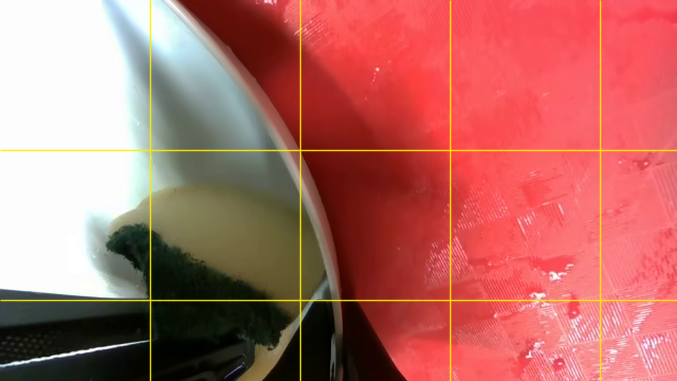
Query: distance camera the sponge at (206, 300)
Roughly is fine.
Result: 78 millimetres
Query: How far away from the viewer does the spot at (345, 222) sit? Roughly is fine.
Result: 87 millimetres
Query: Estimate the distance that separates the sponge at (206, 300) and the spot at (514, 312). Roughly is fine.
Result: 73 millimetres
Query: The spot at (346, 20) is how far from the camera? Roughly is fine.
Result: 70 millimetres
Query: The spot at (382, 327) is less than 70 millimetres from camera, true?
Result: no
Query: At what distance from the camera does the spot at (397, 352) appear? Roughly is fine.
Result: 98 millimetres
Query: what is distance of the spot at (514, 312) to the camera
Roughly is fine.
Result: 82 millimetres
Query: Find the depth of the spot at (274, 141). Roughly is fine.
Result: 80 millimetres
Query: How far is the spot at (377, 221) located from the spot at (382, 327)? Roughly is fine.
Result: 33 millimetres
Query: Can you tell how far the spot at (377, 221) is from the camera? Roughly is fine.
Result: 84 millimetres
